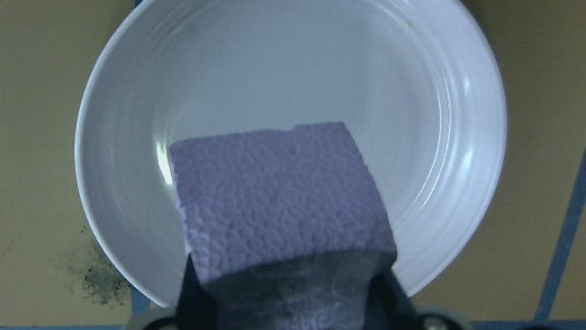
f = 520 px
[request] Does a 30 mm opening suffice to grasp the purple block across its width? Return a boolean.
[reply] false
